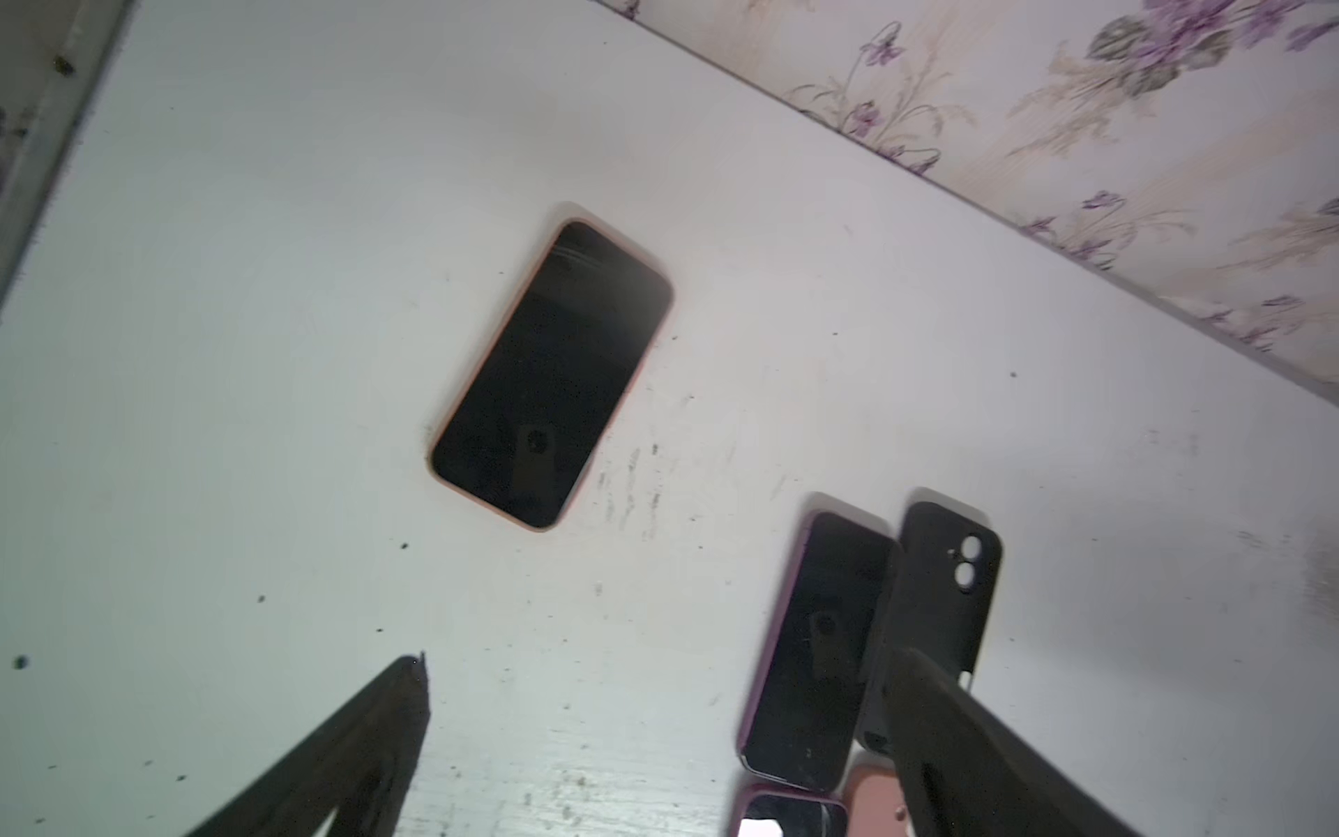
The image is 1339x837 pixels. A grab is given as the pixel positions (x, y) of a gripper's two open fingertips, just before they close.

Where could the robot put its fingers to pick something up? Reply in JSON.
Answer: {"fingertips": [[483, 325], [629, 415]]}

